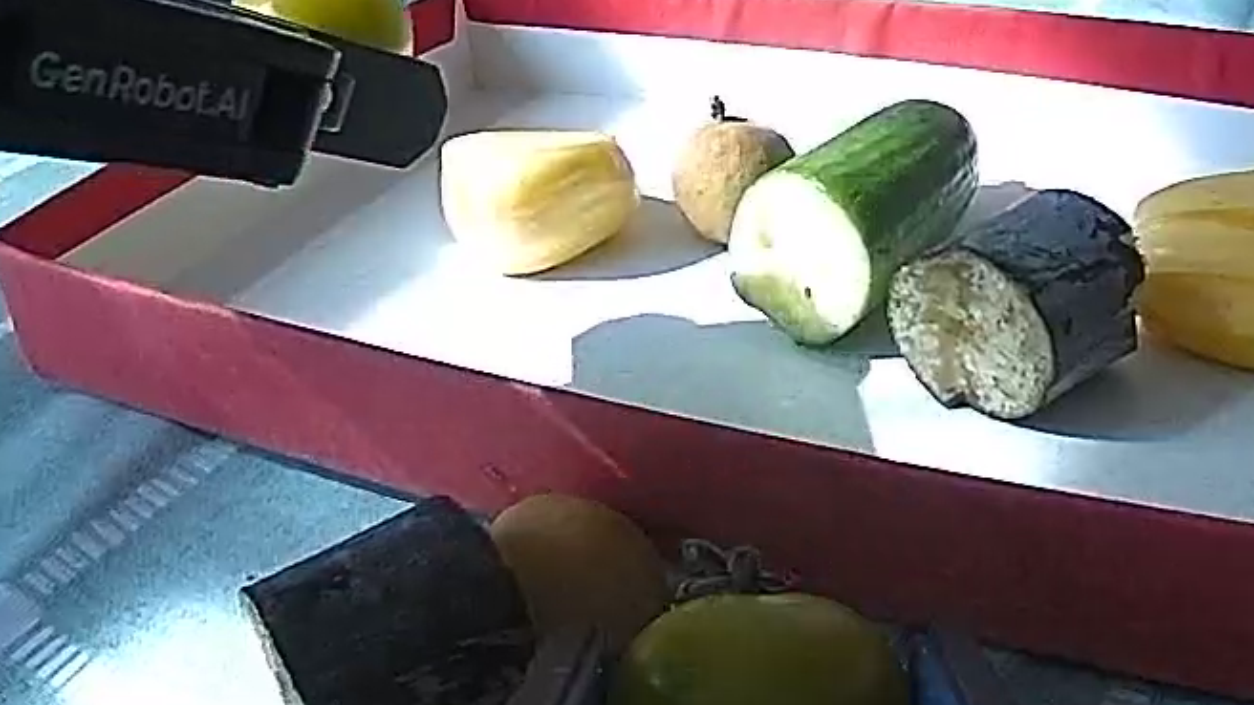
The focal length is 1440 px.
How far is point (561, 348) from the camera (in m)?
0.287
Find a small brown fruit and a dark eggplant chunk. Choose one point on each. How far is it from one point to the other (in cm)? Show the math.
Small brown fruit: at (735, 170), depth ≈ 30.7 cm
Dark eggplant chunk: at (400, 619), depth ≈ 18.2 cm
Difference across the image ≈ 8.2 cm
Depth difference = 30.7 - 18.2 = 12.5 cm
Total distance = √(difference across the image² + depth difference²) = √(8.2² + 12.5²) = 14.9 cm
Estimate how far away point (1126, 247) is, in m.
0.249
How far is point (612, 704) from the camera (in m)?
0.132
